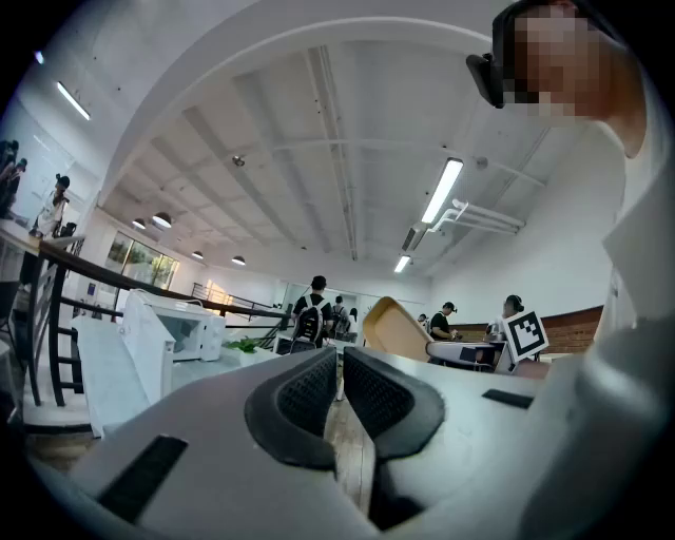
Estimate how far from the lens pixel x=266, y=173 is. 3.13 metres
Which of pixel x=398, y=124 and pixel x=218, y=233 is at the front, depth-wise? pixel x=398, y=124
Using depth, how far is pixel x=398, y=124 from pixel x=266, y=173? 2.88 metres
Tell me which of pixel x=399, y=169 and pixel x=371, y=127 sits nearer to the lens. pixel x=371, y=127
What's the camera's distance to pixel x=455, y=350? 0.20 metres
